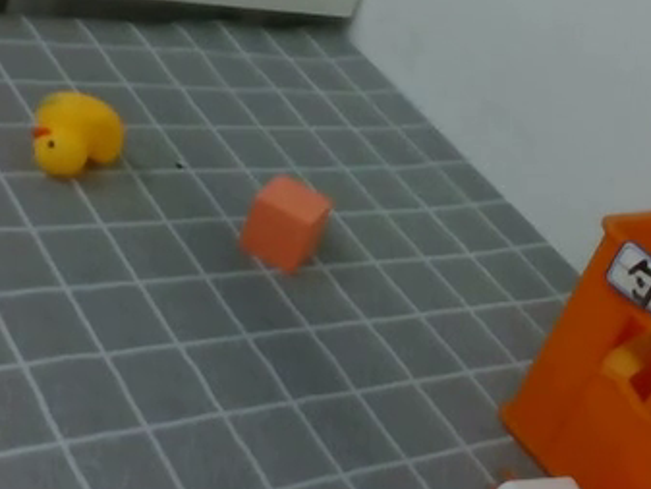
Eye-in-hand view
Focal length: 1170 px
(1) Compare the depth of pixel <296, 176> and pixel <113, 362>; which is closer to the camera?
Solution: pixel <113, 362>
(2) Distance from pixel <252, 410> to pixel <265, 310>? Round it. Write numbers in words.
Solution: three inches
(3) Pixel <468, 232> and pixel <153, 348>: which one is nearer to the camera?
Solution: pixel <153, 348>
